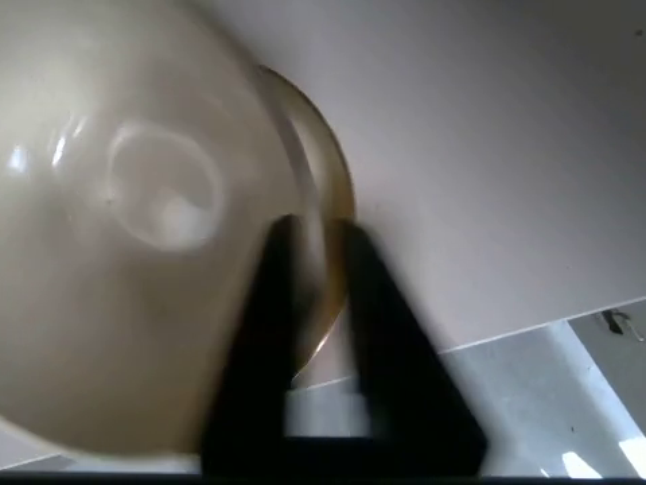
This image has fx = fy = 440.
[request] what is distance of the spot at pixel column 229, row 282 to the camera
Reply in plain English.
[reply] The camera depth at the spot at pixel column 229, row 282 is 16.8 cm.
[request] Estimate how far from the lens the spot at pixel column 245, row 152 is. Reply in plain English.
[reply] The photo places the spot at pixel column 245, row 152 at a depth of 16.0 cm.
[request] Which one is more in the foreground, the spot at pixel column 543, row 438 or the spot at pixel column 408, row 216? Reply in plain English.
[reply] Comparing the spot at pixel column 543, row 438 with the spot at pixel column 408, row 216, the nearer to the camera is the spot at pixel column 408, row 216.
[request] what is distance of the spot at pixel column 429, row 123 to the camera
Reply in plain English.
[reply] From the lens, the spot at pixel column 429, row 123 is about 17.7 cm away.
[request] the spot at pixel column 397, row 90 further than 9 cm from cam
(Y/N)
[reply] Y
